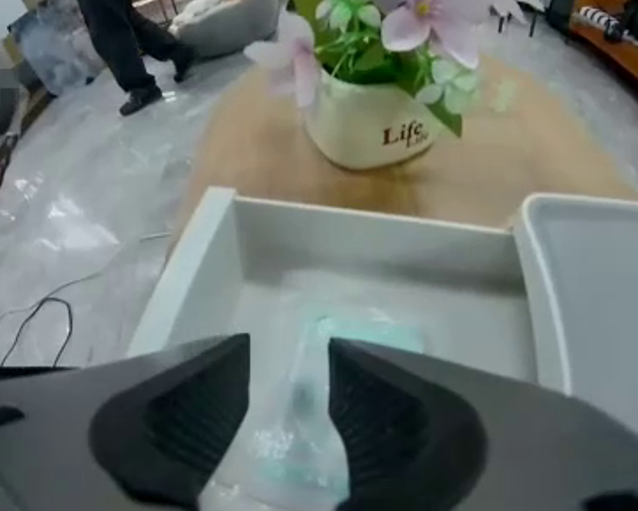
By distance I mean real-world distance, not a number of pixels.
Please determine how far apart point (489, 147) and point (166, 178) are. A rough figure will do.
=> 104 centimetres
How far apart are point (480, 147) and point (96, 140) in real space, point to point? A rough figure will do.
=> 172 centimetres
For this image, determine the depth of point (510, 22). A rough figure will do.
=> 143 centimetres
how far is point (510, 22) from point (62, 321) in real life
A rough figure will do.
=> 334 centimetres
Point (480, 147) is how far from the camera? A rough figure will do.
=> 26 centimetres
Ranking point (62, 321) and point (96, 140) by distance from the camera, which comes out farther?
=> point (96, 140)
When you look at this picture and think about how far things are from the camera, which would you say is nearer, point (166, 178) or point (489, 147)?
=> point (489, 147)
